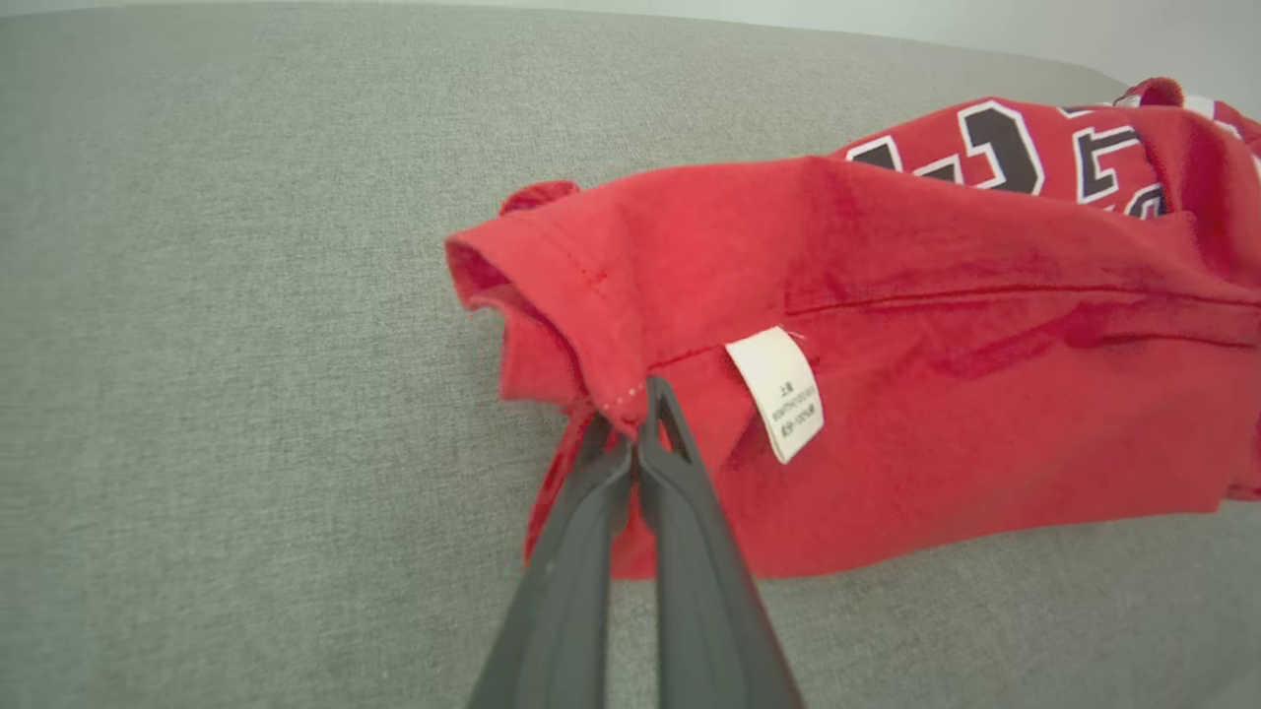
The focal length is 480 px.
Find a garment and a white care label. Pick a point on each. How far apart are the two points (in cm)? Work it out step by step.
Garment: pixel (1022, 316), depth ≈ 14.5 cm
White care label: pixel (768, 357), depth ≈ 12.3 cm
Gap across the image ≈ 8.7 cm
Depth gap = 14.5 - 12.3 = 2.2 cm
Straight-line distance = √(gap across the image² + depth gap²) = √(8.7² + 2.2²) = 9.0 cm
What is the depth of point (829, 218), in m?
0.139
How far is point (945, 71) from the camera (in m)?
0.349
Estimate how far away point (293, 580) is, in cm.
11.2
